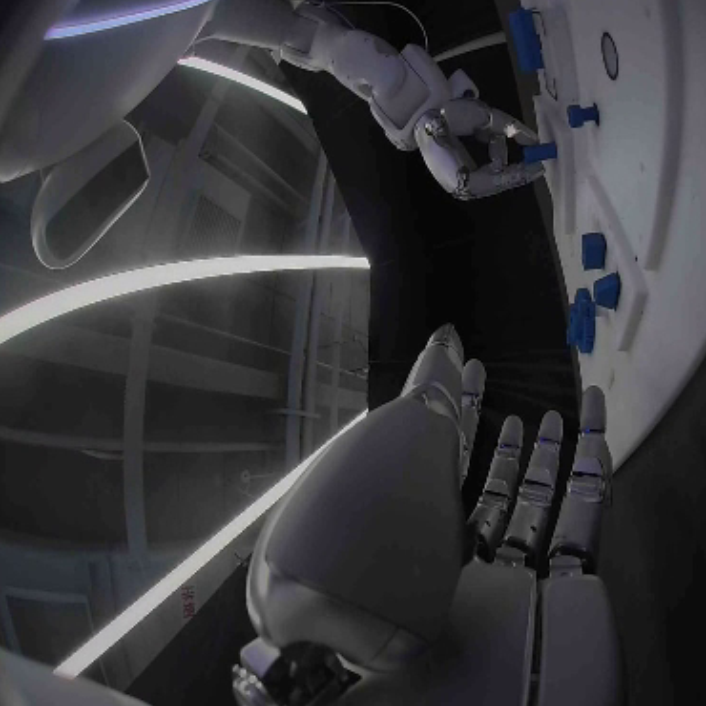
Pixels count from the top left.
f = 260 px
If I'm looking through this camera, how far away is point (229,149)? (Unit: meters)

2.380

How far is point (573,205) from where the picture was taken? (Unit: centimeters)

18.7

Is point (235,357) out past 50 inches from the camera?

Yes

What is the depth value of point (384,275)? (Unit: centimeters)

188.5

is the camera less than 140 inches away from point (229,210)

Yes

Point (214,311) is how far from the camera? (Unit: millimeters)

2207

